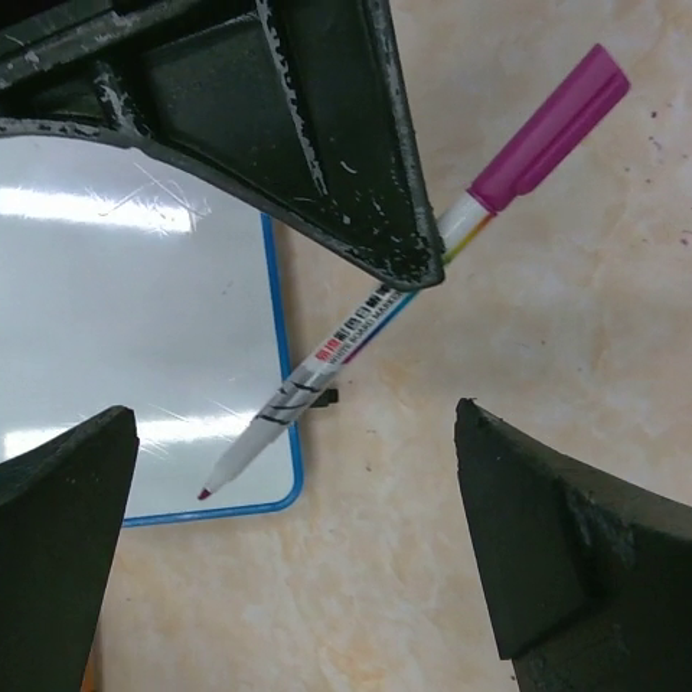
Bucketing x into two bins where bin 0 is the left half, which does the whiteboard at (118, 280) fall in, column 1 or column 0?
column 0
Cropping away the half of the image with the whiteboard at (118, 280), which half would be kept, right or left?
right
